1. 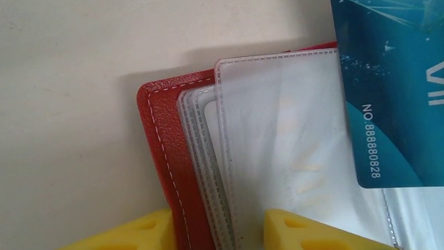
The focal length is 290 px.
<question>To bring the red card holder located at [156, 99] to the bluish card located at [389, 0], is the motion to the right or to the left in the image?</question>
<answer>right</answer>
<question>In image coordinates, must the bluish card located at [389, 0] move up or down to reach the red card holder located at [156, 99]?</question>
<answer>down</answer>
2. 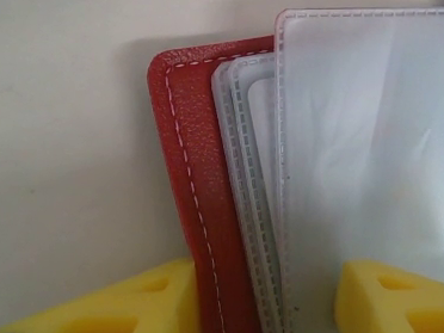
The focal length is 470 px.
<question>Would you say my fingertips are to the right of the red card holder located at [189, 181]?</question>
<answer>Yes.</answer>
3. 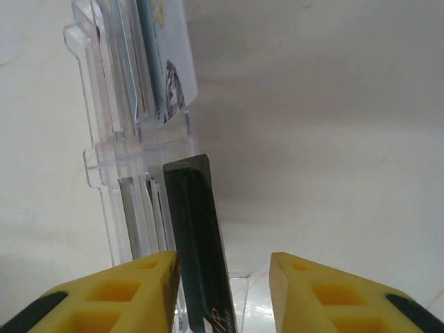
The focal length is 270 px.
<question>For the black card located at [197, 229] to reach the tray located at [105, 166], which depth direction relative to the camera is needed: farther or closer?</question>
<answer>farther</answer>
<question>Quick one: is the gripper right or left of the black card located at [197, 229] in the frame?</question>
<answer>right</answer>
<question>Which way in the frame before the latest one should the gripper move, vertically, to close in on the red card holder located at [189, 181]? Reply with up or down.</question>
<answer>up</answer>
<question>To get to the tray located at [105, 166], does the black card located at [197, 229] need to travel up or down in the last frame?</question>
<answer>up</answer>
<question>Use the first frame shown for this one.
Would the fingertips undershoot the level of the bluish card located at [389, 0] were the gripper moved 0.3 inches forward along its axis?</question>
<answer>Yes.</answer>
